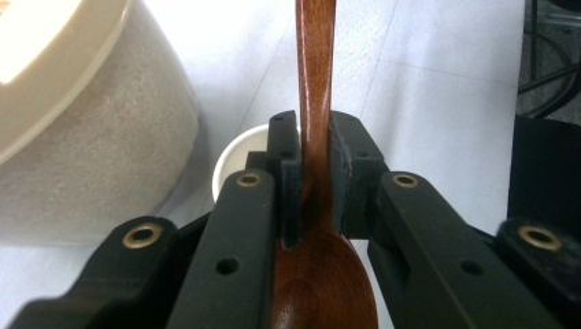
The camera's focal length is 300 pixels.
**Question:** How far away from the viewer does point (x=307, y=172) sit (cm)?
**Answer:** 10.2 cm

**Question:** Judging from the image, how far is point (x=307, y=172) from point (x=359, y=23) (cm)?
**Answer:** 22.9 cm

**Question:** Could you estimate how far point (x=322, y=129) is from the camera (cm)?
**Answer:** 10.0 cm

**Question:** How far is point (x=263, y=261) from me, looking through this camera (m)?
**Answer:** 0.056 m

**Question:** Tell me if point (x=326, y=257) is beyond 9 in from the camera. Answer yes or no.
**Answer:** no

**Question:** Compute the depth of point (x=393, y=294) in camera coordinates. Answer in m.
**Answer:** 0.071 m

